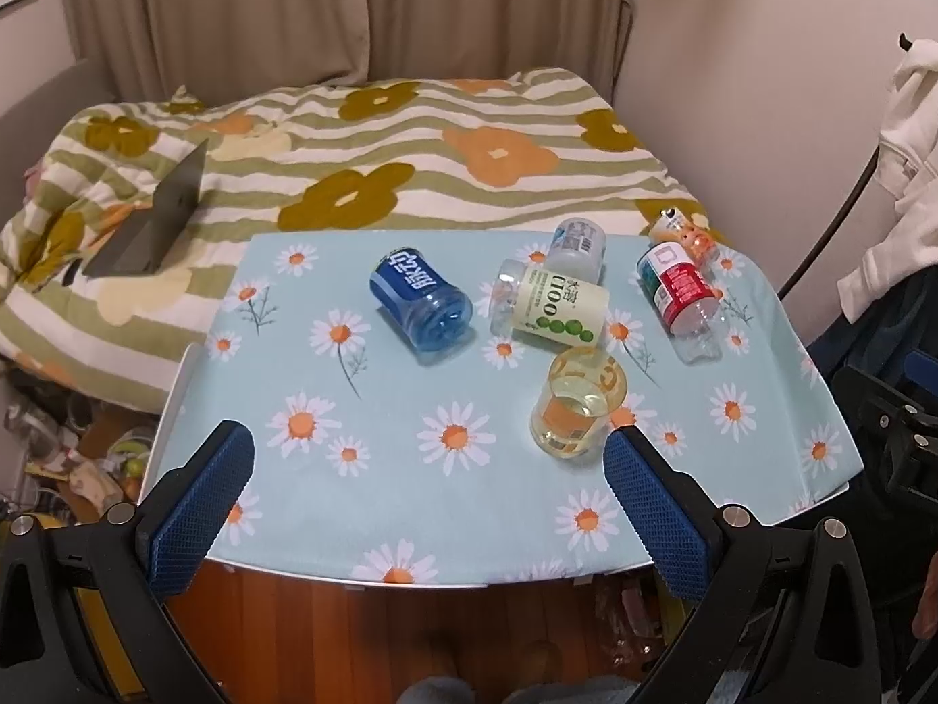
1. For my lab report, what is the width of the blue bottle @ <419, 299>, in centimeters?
Approximately 6.0 centimeters.
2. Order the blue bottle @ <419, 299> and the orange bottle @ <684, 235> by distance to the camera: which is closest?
the blue bottle
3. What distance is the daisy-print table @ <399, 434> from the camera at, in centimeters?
Roughly 34.0 centimeters from the viewpoint.
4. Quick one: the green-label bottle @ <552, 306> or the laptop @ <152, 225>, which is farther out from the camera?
The laptop is farther.
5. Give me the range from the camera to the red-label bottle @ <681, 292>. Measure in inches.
I'd say 14.8 inches.
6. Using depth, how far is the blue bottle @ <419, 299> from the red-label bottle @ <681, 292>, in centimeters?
About 27.0 centimeters.
